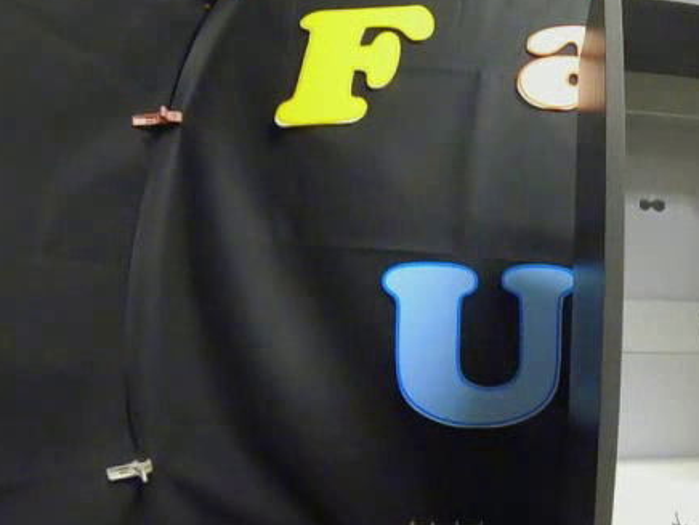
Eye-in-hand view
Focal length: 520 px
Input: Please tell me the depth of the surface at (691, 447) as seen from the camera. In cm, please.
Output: 48.8 cm
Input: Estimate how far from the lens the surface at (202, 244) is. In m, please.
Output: 0.906 m
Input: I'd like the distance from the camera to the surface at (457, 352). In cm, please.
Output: 75.5 cm
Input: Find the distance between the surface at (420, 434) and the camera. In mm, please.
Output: 760 mm
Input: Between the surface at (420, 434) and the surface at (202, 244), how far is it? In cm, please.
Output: 52.5 cm
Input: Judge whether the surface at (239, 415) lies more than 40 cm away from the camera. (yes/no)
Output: yes
